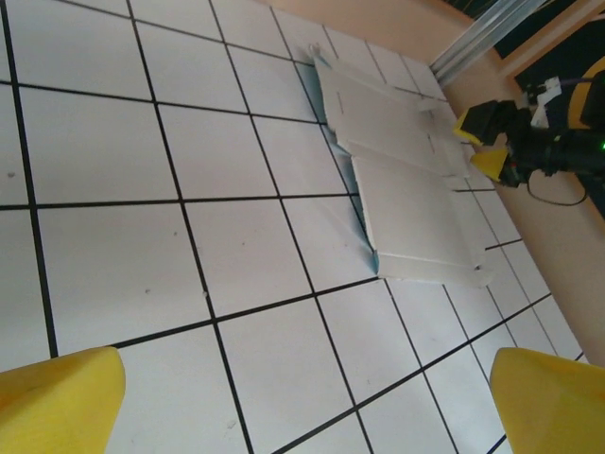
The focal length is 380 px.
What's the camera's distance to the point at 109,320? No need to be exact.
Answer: 24 centimetres
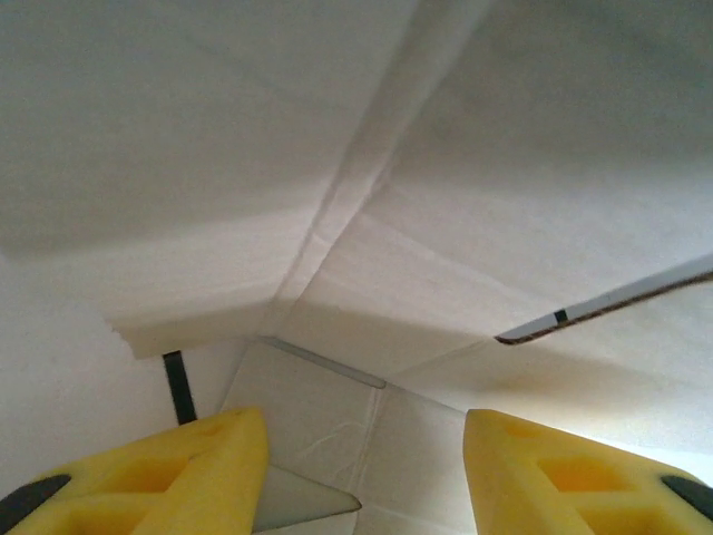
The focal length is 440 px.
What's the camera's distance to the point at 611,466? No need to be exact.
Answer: 7 centimetres
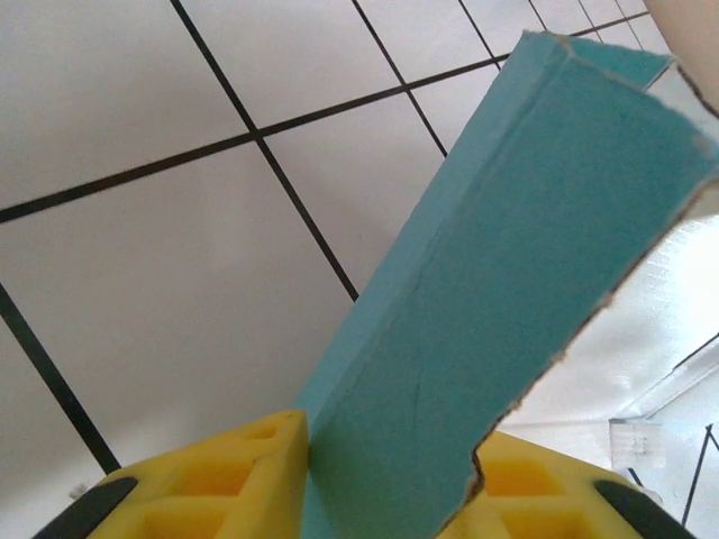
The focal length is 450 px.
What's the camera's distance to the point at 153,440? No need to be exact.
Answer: 13 centimetres
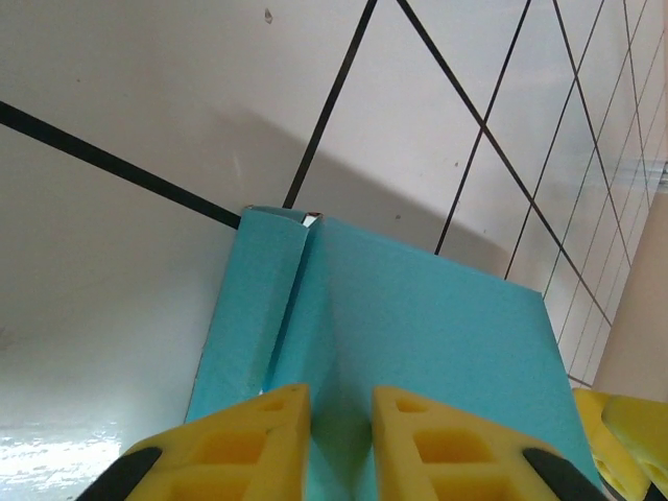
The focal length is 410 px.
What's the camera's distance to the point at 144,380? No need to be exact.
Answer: 11 centimetres
